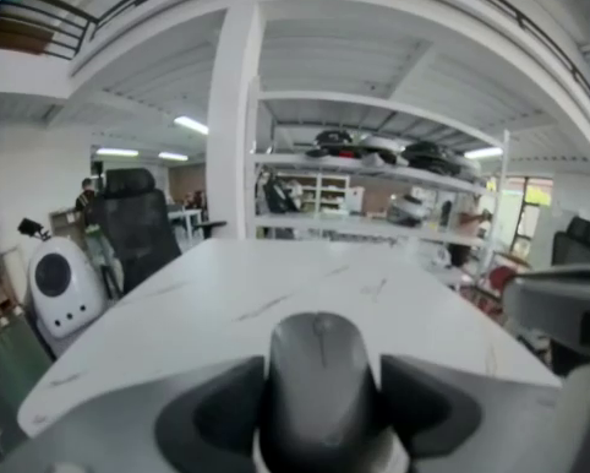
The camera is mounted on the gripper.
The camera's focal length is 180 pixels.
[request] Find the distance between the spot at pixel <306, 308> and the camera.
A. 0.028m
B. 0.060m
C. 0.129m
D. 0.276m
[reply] D
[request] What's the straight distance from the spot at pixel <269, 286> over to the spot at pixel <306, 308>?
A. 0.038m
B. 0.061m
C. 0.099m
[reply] C
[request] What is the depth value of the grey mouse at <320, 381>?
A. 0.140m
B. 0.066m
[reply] B
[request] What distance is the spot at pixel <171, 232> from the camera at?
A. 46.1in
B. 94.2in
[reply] A
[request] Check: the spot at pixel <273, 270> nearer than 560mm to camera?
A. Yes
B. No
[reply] A
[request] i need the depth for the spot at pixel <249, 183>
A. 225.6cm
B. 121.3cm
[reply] B
